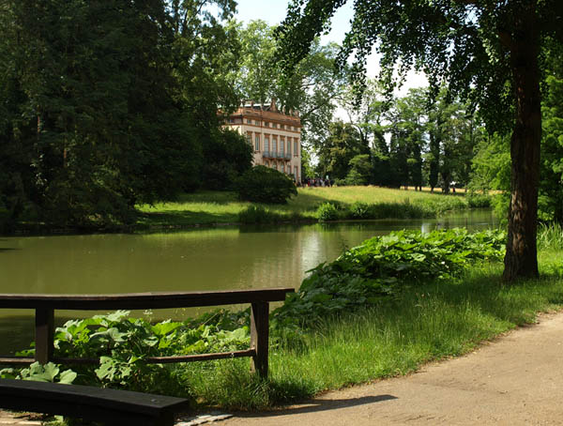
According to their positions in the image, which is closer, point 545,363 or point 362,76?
point 545,363

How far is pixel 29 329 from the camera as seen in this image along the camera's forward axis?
1037 cm

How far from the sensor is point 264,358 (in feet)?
16.5

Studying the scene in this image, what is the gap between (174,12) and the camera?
47.3 meters

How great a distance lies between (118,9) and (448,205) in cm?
3112

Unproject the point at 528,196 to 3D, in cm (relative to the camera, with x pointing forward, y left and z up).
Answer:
(980, -374, 25)

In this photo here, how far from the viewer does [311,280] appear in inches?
441

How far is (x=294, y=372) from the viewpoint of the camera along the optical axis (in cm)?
538

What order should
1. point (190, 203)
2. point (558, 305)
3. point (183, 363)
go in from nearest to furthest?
1. point (183, 363)
2. point (558, 305)
3. point (190, 203)

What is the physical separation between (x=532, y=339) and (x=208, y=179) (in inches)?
1991

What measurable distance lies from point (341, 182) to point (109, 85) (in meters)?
48.9

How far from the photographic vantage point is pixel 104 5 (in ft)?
112

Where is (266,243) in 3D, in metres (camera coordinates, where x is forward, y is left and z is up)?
(26.06, 0.59, -1.23)

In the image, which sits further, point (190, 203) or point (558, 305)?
point (190, 203)

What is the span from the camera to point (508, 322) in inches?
293

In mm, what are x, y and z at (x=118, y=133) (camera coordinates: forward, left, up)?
(32969, 8292, 4038)

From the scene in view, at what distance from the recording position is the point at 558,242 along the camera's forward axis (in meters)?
15.1

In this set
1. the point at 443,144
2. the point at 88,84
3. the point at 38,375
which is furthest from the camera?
the point at 443,144

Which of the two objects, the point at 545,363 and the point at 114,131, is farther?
the point at 114,131

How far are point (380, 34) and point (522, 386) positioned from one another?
7627 mm

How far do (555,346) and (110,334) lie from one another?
4.31 m

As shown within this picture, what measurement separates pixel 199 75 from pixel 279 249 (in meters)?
23.3

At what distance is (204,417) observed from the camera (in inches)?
177
